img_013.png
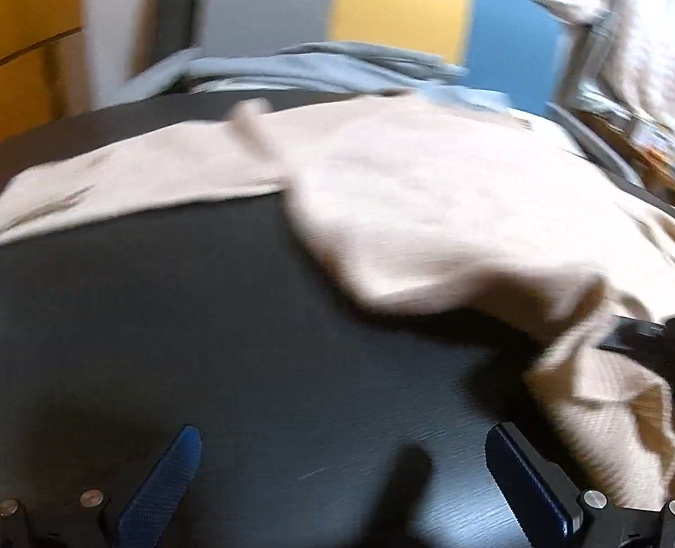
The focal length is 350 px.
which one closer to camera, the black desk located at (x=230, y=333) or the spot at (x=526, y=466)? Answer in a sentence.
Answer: The spot at (x=526, y=466) is closer.
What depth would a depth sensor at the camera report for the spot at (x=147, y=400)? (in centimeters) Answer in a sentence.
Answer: It's about 13.4 cm away.
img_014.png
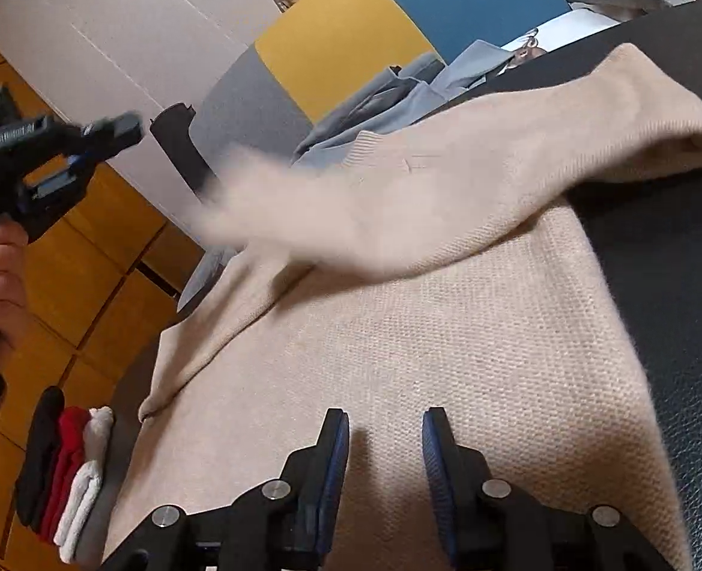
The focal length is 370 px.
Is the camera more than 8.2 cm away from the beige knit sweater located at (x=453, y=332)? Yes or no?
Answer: yes
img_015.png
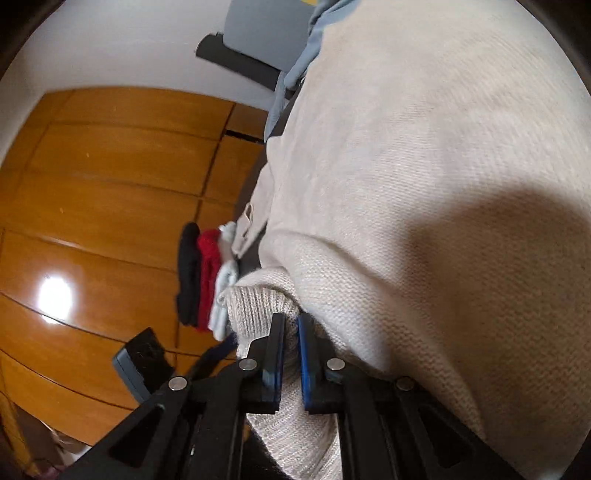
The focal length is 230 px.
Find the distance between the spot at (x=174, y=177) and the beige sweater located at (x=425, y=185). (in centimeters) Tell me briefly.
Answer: Straight line: 125.5 cm.
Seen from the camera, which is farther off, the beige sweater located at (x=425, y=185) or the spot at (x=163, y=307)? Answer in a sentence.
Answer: I think the spot at (x=163, y=307).
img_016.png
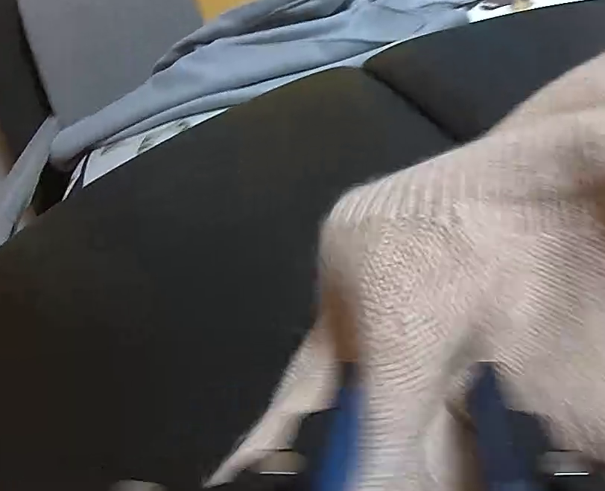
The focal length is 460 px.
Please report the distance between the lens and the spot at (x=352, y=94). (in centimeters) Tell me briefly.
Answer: Estimated at 38.7 cm.
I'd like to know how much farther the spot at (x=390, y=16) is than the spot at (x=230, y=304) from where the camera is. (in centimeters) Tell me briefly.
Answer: Approximately 48.7 cm.
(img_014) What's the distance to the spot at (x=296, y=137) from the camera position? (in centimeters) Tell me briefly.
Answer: Somewhere near 97.6 cm.
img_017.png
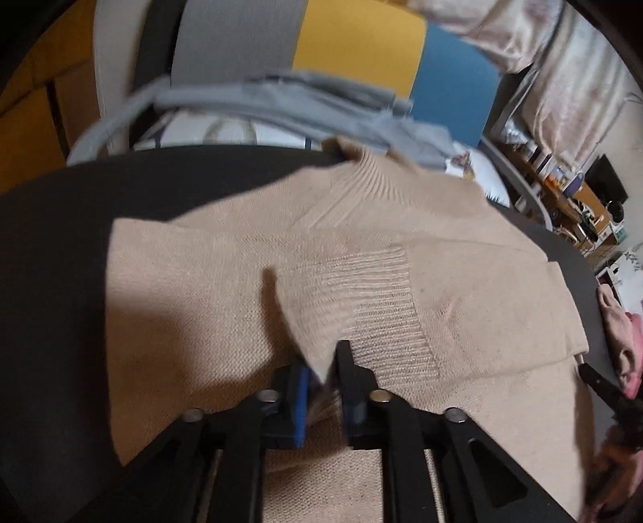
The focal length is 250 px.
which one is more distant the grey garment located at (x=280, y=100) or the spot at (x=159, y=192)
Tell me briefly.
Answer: Probably the grey garment located at (x=280, y=100).
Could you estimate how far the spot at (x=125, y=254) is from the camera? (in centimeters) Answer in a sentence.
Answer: The depth is 12.1 cm.
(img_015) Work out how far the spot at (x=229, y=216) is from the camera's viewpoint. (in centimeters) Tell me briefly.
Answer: Maybe 113.7 cm.
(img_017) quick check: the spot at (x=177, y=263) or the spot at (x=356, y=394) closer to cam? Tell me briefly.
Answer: The spot at (x=356, y=394), I think.
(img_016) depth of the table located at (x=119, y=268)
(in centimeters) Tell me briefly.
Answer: Roughly 31.2 cm from the viewpoint.
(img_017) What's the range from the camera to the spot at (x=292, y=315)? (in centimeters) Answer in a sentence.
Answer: The spot at (x=292, y=315) sits about 11.6 cm away.
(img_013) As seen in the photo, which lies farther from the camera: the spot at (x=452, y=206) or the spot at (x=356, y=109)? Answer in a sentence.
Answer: The spot at (x=356, y=109) sits farther back.
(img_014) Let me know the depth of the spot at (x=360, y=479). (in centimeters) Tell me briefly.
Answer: About 12.6 cm.
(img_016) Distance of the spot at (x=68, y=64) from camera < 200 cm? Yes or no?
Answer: yes
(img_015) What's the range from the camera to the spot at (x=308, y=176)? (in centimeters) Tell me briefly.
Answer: 19.8 cm.
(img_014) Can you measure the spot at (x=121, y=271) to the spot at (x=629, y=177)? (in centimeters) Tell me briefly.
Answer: Just about 153.3 cm.
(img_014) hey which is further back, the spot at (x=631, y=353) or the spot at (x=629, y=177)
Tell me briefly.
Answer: Farther: the spot at (x=629, y=177)
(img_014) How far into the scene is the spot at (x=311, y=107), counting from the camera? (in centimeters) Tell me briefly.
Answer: 91.6 cm from the camera.
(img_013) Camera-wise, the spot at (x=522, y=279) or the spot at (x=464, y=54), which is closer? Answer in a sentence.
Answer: The closer one is the spot at (x=522, y=279).
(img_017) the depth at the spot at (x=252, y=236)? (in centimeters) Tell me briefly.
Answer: 15.4 cm.
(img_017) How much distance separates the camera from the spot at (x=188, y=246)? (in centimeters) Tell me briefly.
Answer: Approximately 13.8 cm.
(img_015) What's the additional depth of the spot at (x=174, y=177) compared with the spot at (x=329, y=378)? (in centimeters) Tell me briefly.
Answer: 98.0 cm, approximately.
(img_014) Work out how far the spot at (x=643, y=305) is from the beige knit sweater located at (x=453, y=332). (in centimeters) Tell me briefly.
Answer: ~7.8 cm
